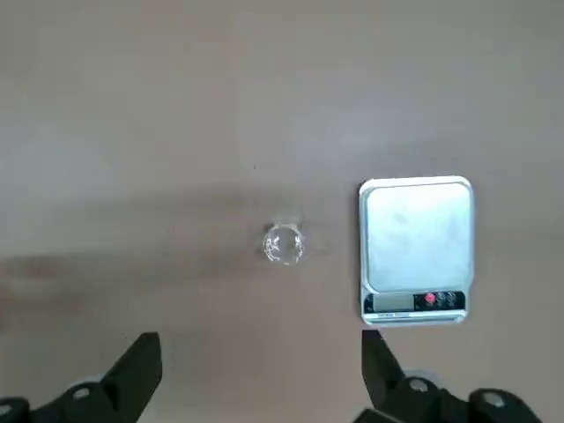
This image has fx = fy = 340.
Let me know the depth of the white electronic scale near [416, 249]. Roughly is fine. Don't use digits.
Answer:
Four hundred forty-two millimetres.
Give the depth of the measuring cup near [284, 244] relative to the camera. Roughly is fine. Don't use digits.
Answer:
Four hundred seventy-nine millimetres.
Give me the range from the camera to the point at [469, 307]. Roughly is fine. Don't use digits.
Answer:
Four hundred eighty-four millimetres.
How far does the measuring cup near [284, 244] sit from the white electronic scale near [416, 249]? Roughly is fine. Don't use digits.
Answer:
One hundred seventy-six millimetres.
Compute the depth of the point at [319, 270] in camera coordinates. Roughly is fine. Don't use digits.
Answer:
Four hundred eighty-two millimetres.
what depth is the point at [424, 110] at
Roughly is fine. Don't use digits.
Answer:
Four hundred fifty-two millimetres.
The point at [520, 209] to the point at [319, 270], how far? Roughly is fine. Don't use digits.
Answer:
Two hundred eighty-nine millimetres.
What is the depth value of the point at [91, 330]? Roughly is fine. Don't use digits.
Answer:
Four hundred ninety-eight millimetres.
